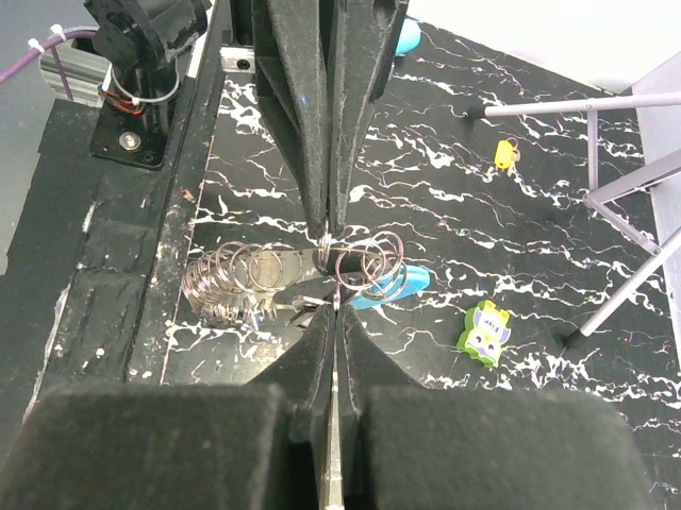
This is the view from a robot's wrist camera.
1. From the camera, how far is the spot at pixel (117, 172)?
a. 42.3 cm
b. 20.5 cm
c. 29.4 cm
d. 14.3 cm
a
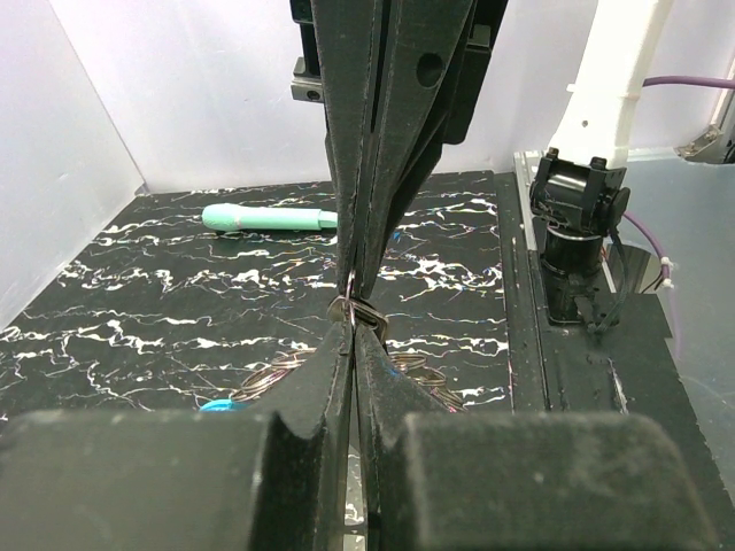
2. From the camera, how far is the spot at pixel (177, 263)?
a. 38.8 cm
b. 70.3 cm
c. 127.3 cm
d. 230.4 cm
b
